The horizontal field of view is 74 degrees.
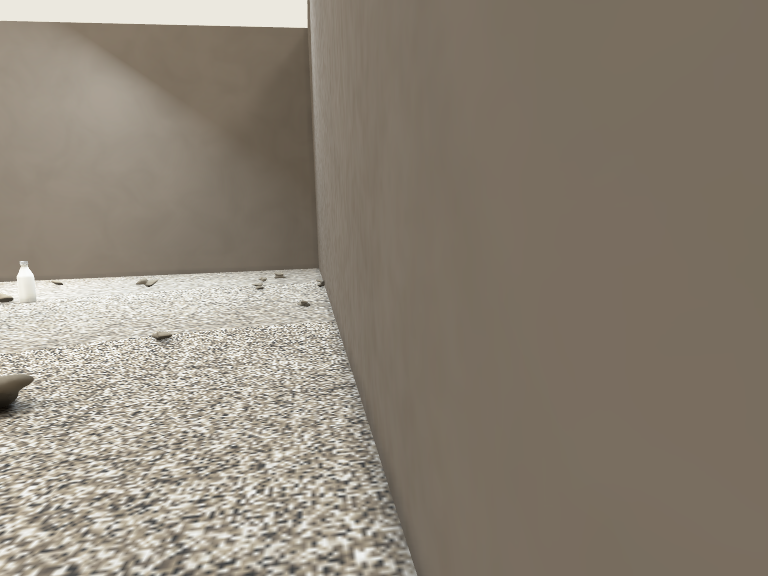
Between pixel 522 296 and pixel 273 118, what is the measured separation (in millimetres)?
4854

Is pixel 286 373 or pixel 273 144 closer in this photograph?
pixel 286 373

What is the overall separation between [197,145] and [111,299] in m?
2.324

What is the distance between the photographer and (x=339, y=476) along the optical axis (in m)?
0.615

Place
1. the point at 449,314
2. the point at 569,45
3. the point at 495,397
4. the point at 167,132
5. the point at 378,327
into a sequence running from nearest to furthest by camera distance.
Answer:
the point at 569,45, the point at 495,397, the point at 449,314, the point at 378,327, the point at 167,132

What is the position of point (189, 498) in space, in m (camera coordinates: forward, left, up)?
(0.574, 0.221, -0.239)

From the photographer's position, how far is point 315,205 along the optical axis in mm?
4788

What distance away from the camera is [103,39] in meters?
4.391

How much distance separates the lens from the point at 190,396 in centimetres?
95.5

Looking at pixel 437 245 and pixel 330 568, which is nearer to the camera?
pixel 437 245

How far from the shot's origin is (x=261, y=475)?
624 mm

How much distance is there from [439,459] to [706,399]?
0.247m

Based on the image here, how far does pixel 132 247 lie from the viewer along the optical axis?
458.8 cm

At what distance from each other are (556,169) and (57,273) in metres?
5.275

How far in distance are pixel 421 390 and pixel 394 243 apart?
14.7cm

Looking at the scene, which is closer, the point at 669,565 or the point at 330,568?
the point at 669,565

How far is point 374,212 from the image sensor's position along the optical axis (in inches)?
23.35

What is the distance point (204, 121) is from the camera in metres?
4.574

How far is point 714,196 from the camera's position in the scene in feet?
0.317

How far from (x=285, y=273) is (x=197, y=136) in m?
1.537

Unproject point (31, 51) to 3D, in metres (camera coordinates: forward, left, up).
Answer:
(4.319, 3.007, 2.017)

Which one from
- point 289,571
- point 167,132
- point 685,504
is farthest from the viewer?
point 167,132

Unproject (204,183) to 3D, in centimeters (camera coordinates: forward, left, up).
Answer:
(462.5, 164.0, 95.4)
